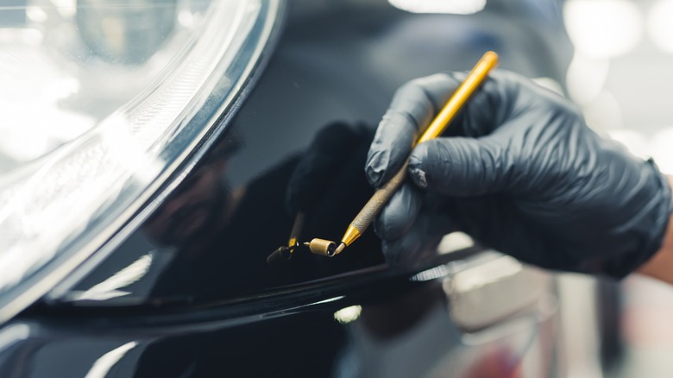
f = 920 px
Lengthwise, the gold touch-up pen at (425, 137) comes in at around 5.2 inches.
